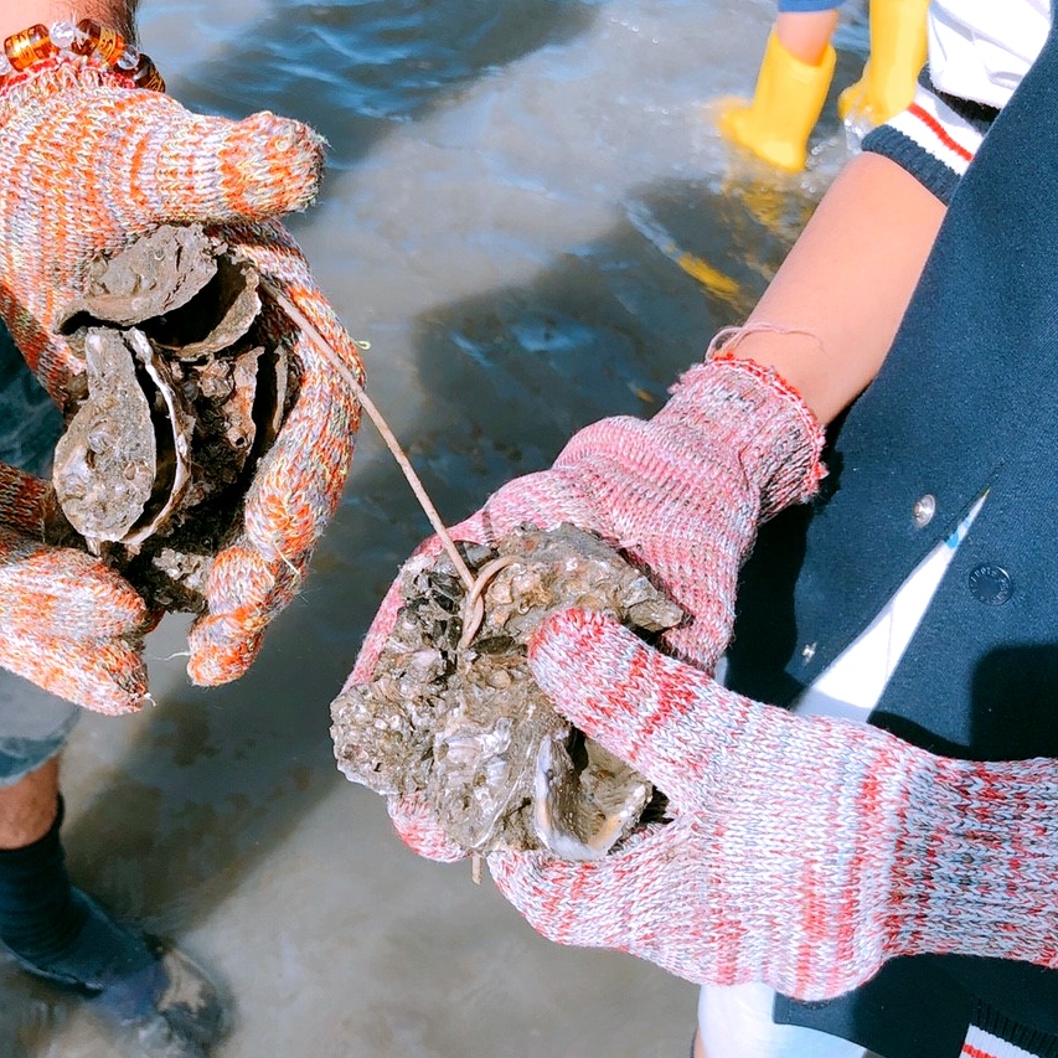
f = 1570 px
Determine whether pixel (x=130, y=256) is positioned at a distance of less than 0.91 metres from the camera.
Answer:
Yes.
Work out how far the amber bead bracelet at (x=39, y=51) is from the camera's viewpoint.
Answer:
0.549 metres.
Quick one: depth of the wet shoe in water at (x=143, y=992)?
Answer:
0.853 metres.
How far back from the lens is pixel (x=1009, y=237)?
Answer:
0.508 metres.
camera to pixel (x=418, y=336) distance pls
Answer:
1.206 metres.
